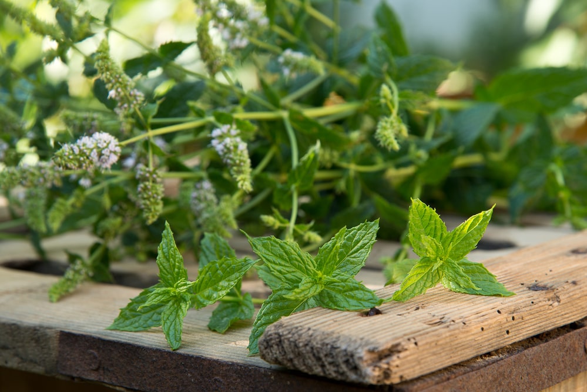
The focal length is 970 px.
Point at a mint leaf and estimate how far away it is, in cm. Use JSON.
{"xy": [284, 258], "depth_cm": 54.7}
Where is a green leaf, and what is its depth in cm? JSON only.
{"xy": [478, 281], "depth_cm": 57.0}
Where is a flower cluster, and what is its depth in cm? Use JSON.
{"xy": [117, 83], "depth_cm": 60.3}
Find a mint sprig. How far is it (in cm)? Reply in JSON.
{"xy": [181, 290], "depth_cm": 55.3}
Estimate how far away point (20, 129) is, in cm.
74.4
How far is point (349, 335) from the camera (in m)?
0.49
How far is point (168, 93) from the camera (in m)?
0.69
